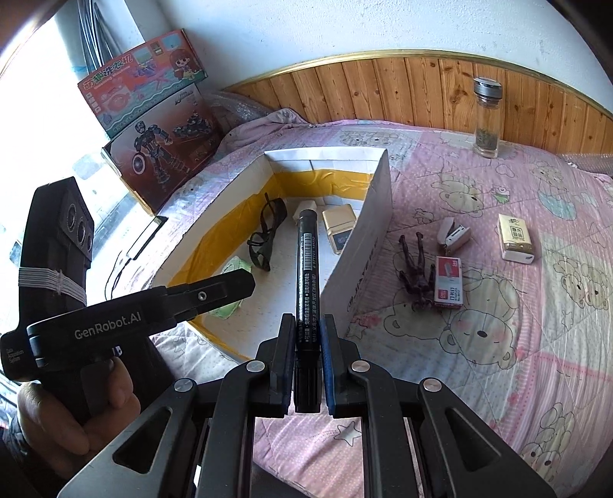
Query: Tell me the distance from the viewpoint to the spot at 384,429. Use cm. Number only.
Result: 5.0
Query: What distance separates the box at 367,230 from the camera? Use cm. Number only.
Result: 24.8
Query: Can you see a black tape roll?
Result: no
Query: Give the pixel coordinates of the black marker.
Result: 307,268
